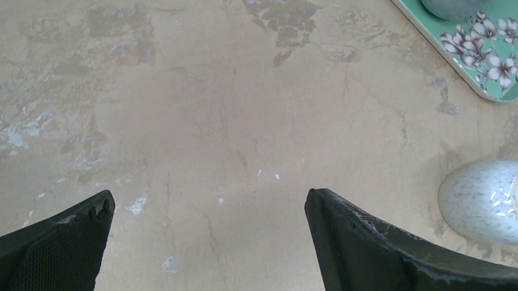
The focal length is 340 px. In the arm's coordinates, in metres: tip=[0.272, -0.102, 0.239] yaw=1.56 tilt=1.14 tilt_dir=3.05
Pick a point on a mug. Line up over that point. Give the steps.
Mug: at (496, 195)
Spot straight below the gripper: (187, 226)
Gap right in the picture: about 0.316 m
Gap up in the picture: about 0.030 m
Picture right, in the arm's axes = (cos(yaw), sin(yaw)) = (cos(1.56), sin(1.56)) = (0.011, 1.000)
Picture up, in the arm's axes = (-sin(yaw), cos(yaw)) = (-1.000, 0.011)
Move = gap right * picture right + gap up * picture up = 0.316 * (0.011, 1.000) + 0.030 * (-1.000, 0.011) = (-0.027, 0.316) m
Target = tip + move = (0.272, -0.102) + (-0.027, 0.316) = (0.245, 0.214) m
Length of the move = sqrt((-0.027)^2 + 0.316^2) = 0.317 m
Already lined up (within 0.02 m)? 0.317 >= 0.02, so no
